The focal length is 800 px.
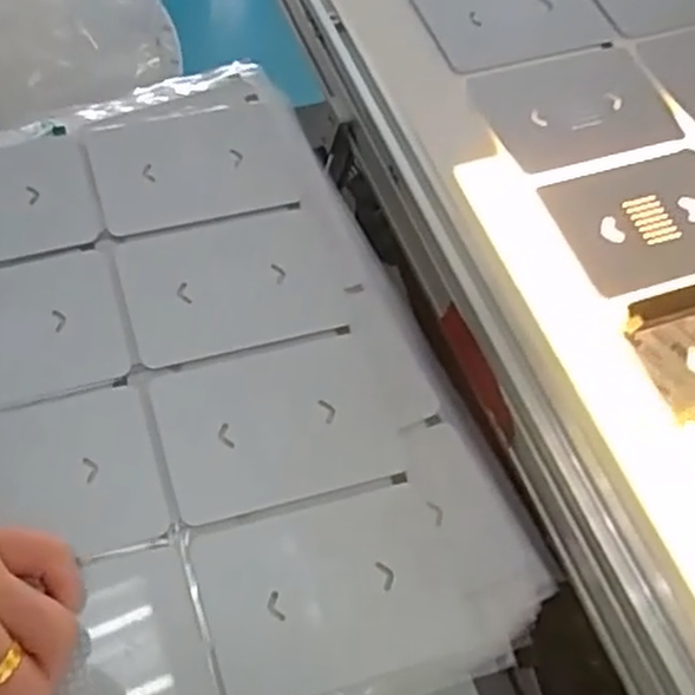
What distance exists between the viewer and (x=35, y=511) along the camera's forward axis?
0.36 meters

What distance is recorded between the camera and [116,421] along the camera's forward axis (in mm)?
383

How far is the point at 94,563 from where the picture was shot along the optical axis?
0.35m

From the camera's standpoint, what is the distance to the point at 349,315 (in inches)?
17.29

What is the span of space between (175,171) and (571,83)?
248mm

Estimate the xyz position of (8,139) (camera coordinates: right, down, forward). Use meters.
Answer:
(-0.199, -0.122, 0.443)

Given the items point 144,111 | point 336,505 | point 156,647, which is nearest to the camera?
point 156,647

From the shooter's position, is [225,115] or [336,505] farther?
[225,115]

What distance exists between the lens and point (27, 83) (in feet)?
2.13

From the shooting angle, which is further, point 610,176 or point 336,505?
point 610,176

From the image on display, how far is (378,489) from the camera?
39.7cm

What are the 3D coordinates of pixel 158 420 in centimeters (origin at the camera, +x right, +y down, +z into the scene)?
(-9.4, 3.6, 38.7)

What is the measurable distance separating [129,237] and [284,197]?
0.306 ft

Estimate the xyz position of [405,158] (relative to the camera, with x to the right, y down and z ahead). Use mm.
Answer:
(30, -106, 462)

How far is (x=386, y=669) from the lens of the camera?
36.3 centimetres

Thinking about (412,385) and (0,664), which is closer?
(0,664)

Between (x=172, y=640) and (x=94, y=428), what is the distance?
105 mm

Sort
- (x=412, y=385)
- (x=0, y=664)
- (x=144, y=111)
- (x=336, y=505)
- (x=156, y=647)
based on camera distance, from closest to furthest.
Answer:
(x=0, y=664)
(x=156, y=647)
(x=336, y=505)
(x=412, y=385)
(x=144, y=111)

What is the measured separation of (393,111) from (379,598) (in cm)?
26.8

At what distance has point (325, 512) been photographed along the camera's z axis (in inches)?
15.19

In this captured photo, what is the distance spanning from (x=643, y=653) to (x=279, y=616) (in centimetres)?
16.2

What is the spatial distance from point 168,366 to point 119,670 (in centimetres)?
14.6

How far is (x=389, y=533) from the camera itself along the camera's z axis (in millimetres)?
390
